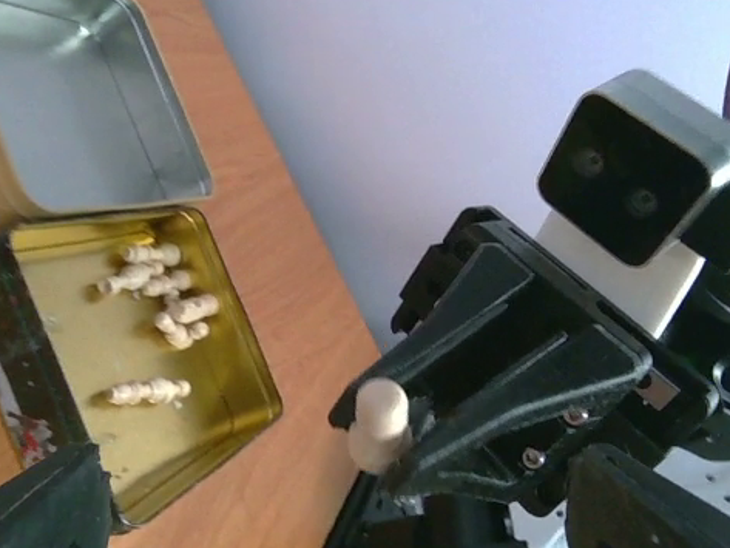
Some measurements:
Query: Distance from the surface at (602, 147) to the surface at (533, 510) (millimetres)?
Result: roughly 118 mm
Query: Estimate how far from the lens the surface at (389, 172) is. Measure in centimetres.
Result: I'd say 76.5 cm.
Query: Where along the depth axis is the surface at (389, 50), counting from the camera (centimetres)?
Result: 72.1 cm, roughly.
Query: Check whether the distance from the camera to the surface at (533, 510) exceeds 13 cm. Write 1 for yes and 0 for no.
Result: 1
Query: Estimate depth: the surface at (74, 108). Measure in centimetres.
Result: Its depth is about 44.1 cm.
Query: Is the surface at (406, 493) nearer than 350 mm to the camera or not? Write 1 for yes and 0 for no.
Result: 1
